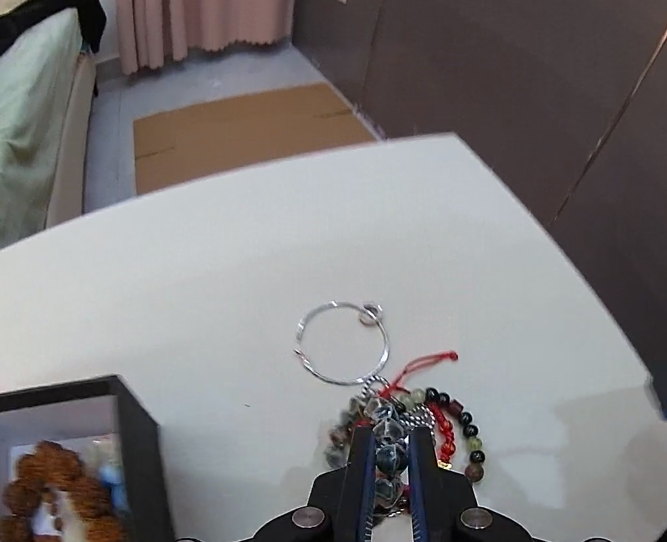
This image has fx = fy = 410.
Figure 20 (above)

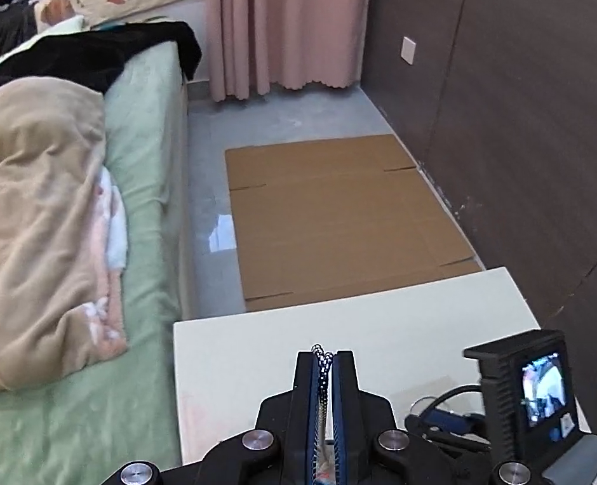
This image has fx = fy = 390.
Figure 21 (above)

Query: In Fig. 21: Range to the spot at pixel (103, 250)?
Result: 19.3 inches
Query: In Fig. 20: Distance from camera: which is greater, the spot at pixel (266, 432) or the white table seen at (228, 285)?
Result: The white table seen at (228, 285)
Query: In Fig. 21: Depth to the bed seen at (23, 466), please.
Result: 11.8 inches
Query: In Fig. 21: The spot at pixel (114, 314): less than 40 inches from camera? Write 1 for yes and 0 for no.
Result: 1
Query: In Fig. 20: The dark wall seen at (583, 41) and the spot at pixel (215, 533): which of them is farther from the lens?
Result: The dark wall seen at (583, 41)
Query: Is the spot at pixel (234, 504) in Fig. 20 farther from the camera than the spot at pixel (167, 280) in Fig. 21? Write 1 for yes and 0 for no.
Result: 0
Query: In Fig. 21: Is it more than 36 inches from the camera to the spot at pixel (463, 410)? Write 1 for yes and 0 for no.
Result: 0
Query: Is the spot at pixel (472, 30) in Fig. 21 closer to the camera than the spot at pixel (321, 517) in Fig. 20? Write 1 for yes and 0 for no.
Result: 0
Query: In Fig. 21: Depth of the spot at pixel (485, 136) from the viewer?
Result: 38.9 inches
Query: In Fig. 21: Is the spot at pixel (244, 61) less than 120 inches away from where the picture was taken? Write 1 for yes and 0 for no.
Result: 1
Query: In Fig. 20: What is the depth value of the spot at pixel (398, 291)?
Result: 9.7 inches
